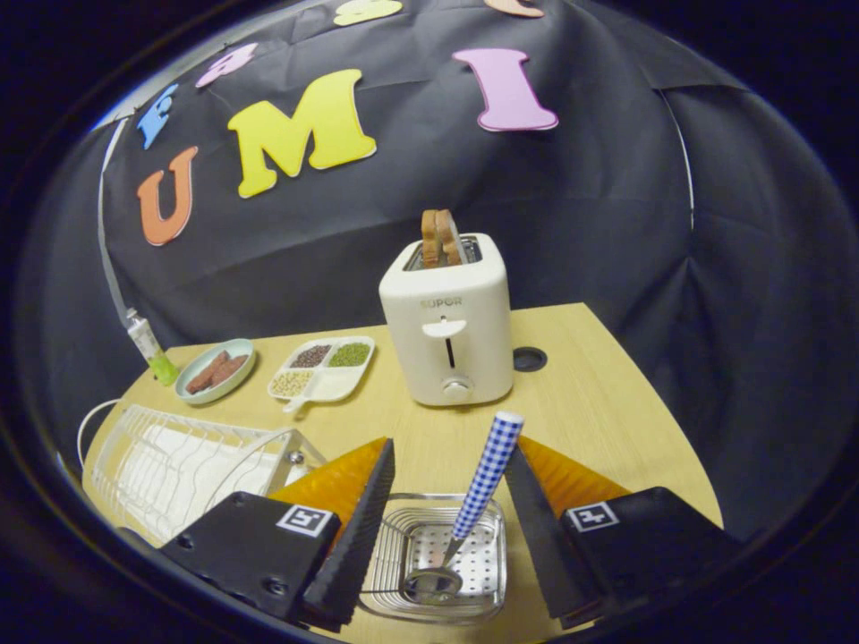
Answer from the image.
I'm wondering whether the white toaster is less wide than 6.2 cm.
No.
dist the plate located at (239, 347) to the white toaster located at (446, 305)? A rough figure will do. Answer in a sentence.
The plate located at (239, 347) and the white toaster located at (446, 305) are 52 cm apart.
